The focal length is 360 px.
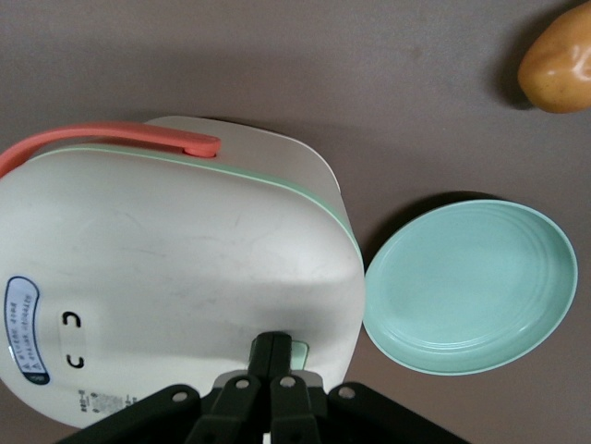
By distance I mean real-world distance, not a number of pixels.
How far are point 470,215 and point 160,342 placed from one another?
26.9cm

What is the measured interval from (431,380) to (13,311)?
1.322ft

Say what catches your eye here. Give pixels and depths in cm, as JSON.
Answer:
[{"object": "pale green plate", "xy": [466, 288], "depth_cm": 35.1}, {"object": "pale green button", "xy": [299, 352], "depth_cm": 15.8}]

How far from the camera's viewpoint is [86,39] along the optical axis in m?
0.281

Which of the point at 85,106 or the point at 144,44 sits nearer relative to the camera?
the point at 144,44

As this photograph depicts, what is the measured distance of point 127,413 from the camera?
0.095 m

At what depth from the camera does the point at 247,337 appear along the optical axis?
156mm

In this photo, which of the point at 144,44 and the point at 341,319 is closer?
the point at 341,319

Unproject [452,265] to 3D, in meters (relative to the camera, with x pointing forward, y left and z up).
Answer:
(0.341, -0.146, -0.041)

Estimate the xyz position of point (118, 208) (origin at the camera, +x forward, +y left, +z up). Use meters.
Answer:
(0.140, 0.072, 0.006)

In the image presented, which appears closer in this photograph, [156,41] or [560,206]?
[156,41]

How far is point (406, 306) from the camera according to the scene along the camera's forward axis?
0.362 m

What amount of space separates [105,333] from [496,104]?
1.028 feet

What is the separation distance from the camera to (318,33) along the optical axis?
0.272 metres

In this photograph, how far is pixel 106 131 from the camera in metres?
0.161

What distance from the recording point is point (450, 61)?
275 millimetres

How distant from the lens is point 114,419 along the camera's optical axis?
9.3 cm

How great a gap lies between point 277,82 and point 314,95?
0.032 metres
